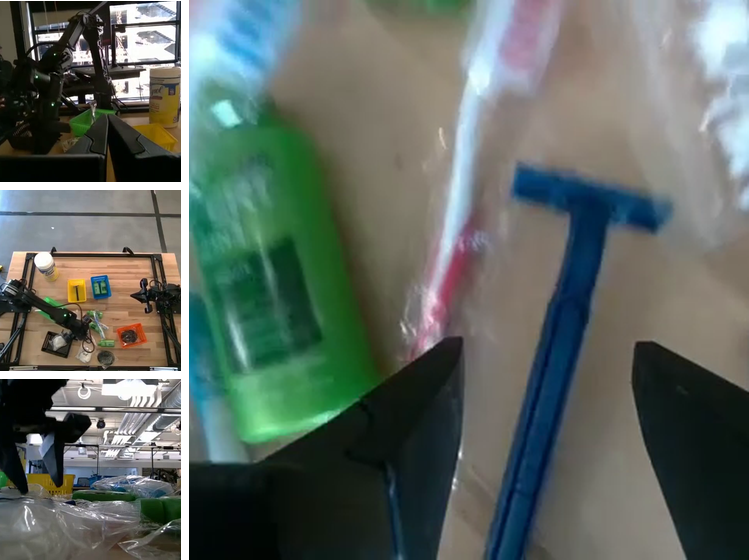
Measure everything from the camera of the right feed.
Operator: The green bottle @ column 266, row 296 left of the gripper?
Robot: yes
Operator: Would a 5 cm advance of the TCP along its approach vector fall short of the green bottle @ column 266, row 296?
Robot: no
